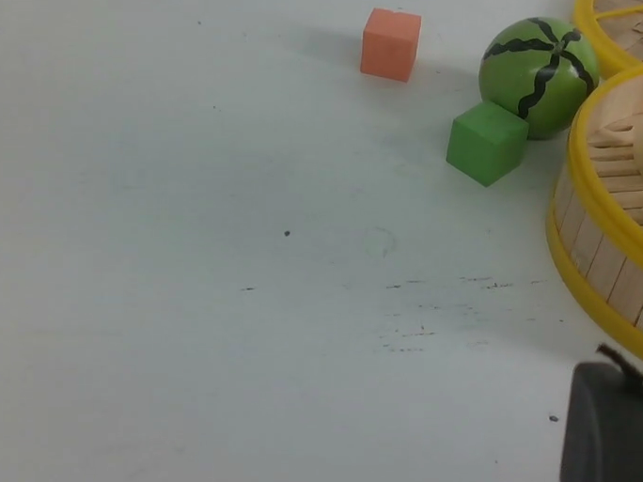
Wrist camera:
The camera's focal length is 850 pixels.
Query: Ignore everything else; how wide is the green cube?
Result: I'd say 0.052 metres.
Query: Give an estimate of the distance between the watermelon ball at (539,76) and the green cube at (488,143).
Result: It's about 0.055 metres.
